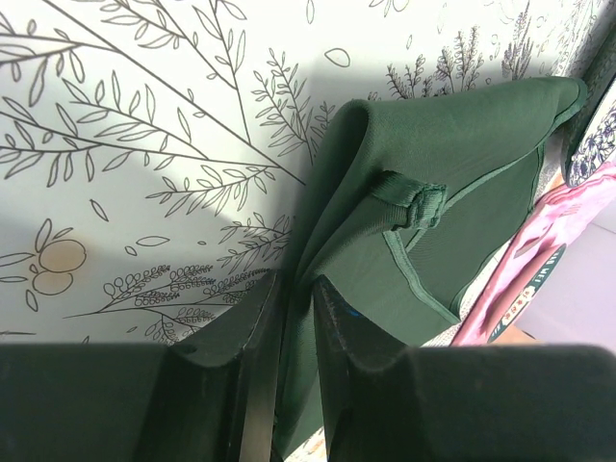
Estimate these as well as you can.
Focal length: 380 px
Q: Please tell me the depth of the point at [166, 251] as seen from the camera. Use a full sentence.
A: The scene depth at the point at [166, 251] is 0.11 m.
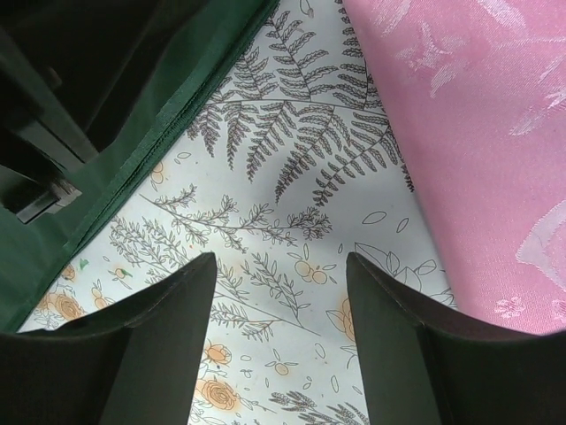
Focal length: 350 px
Q: Please tell me the depth of the point at [38, 194] as seen from the camera. Use a full sentence.
A: The scene depth at the point at [38, 194] is 0.10 m.
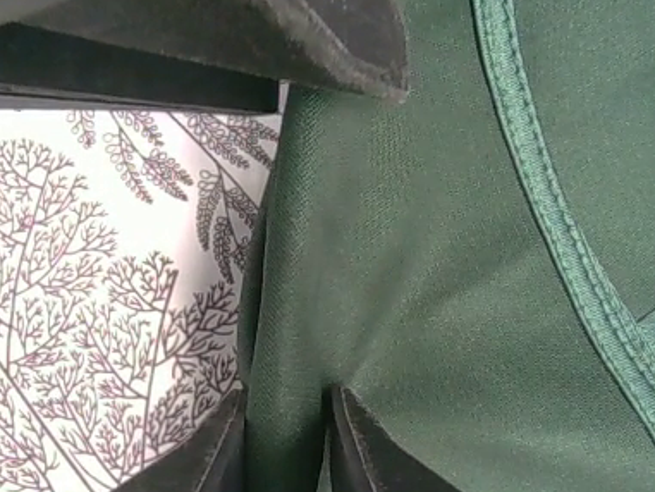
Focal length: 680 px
Q: Please tell me the depth of the point at [537, 203] as seen from the camera. Use a full sentence.
A: The scene depth at the point at [537, 203] is 0.16 m.
